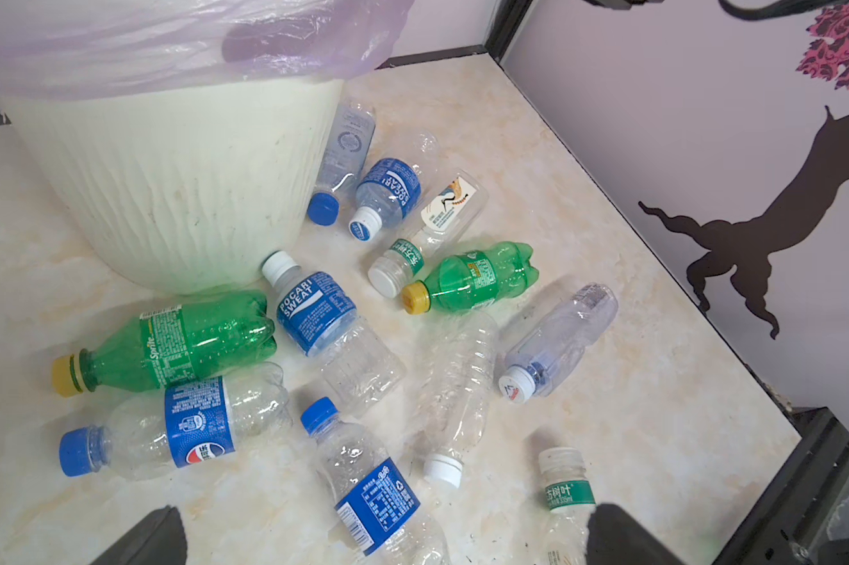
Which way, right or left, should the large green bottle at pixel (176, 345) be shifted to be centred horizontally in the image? Right
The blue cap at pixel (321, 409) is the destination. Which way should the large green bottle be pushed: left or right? Right
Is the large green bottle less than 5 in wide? Yes
